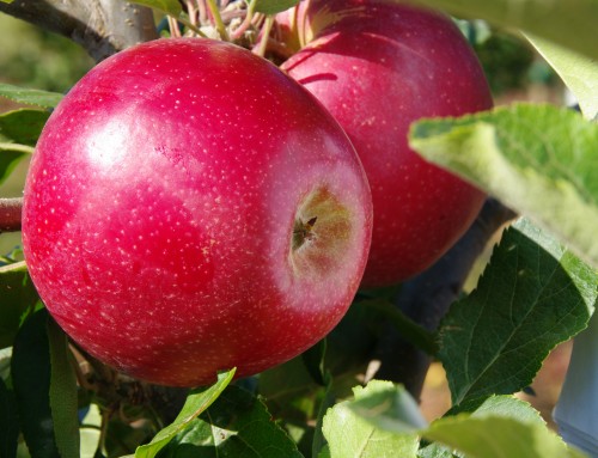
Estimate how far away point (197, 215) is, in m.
0.311
